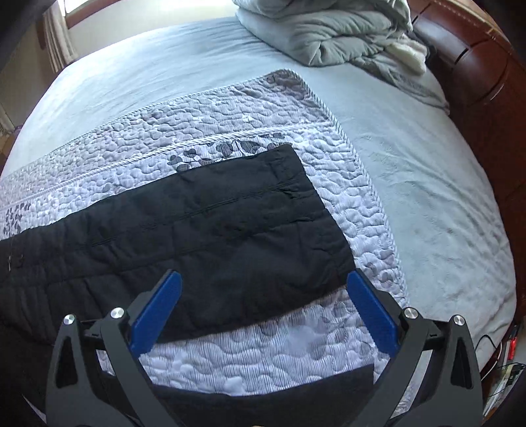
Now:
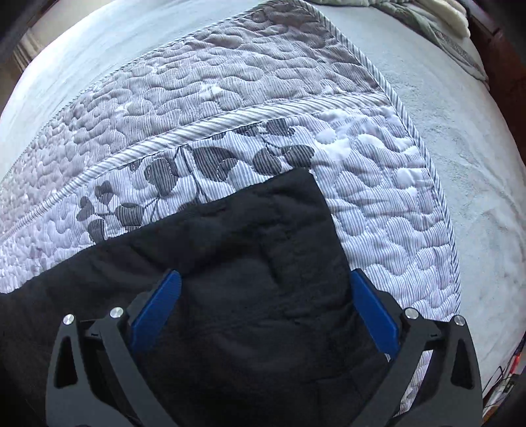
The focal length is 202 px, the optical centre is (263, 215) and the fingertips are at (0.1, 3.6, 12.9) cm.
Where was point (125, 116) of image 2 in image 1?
[200, 123]
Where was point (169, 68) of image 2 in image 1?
[222, 103]
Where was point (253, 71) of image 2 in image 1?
[267, 111]
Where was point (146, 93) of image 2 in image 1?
[211, 114]
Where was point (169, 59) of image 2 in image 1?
[221, 98]
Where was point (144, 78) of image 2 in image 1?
[208, 105]
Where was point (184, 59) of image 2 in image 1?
[231, 100]
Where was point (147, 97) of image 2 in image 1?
[212, 116]
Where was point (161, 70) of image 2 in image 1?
[218, 104]
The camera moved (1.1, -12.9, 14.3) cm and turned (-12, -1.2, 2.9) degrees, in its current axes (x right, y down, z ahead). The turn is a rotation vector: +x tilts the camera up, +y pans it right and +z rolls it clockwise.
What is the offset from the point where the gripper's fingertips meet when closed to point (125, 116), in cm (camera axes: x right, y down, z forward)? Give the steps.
In image 1: (200, 123)
Lens distortion: too large to triangulate
Depth ~ 13.4 cm
Right of the camera ~ -12.5 cm
Down from the camera ~ -9.0 cm
From the fingertips = (right, down, depth) - fingertips = (-12.5, -9.0, 13.4) - (0.1, 3.6, 12.9) = (-12.6, -12.6, 0.5) cm
Between the fingers? no
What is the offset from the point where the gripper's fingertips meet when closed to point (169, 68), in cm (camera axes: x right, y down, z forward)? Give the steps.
In image 1: (222, 103)
Lens distortion: too large to triangulate
Depth ~ 14.5 cm
Right of the camera ~ -9.5 cm
Down from the camera ~ -14.8 cm
From the fingertips = (right, down, depth) - fingertips = (-9.5, -14.8, 14.5) - (0.1, 3.6, 12.9) = (-9.6, -18.4, 1.6) cm
Between the fingers? no
